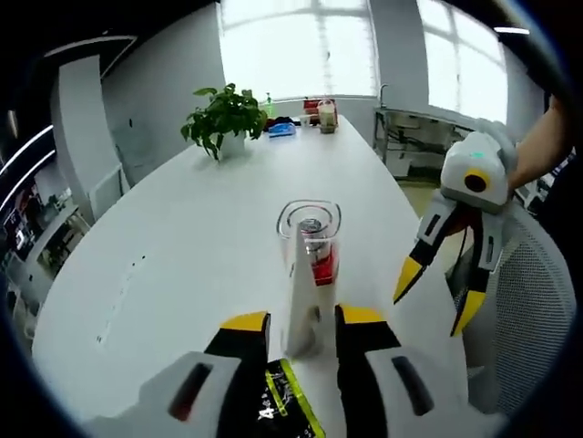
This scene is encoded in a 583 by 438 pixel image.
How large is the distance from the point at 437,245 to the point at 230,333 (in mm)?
200

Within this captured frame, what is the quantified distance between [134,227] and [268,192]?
0.439 metres

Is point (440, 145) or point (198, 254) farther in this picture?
point (440, 145)

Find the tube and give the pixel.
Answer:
(300, 306)

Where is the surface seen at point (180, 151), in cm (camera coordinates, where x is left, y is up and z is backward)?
(164.5, 97.5, -229.2)

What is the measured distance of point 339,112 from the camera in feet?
6.253

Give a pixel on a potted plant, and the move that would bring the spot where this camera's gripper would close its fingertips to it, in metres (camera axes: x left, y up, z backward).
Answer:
[224, 113], offset (0.269, 0.454, -0.500)

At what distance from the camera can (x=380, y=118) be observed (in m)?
1.756

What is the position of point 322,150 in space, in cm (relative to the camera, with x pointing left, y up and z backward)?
(-11.0, 27.3, -72.6)

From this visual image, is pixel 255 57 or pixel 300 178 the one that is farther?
pixel 255 57

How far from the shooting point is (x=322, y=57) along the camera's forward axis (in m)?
1.555

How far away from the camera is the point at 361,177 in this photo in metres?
0.508

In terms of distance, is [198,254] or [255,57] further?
[255,57]

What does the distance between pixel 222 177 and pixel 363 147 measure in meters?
0.567

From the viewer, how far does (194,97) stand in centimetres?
184.3

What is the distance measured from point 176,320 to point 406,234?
16.63 inches

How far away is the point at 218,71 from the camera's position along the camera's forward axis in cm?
166.4

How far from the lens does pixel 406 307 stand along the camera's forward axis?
21.0 cm

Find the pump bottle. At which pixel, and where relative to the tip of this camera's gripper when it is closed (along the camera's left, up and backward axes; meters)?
(311,244), offset (-0.013, 0.035, 0.010)

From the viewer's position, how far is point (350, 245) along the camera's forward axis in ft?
1.043
